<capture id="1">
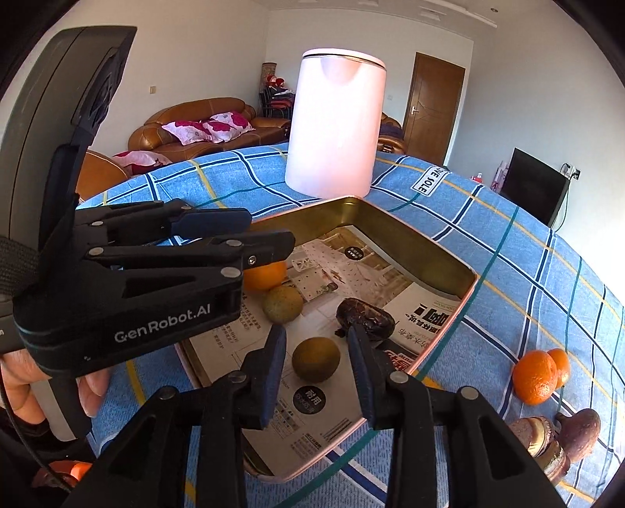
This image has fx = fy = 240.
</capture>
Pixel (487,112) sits 200.6 cm from the camera.
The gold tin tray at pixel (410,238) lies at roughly 20.5 cm from the camera.
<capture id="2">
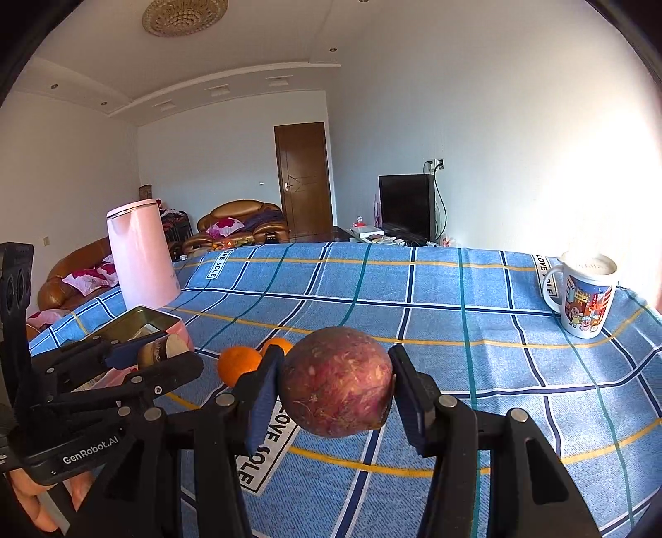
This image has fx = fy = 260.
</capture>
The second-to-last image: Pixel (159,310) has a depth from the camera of 5.3 cm.
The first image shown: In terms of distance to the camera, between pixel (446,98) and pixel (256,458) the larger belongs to pixel (446,98).
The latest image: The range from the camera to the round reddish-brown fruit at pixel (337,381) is 8.6 cm.
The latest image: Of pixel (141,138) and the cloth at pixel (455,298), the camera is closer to the cloth at pixel (455,298).
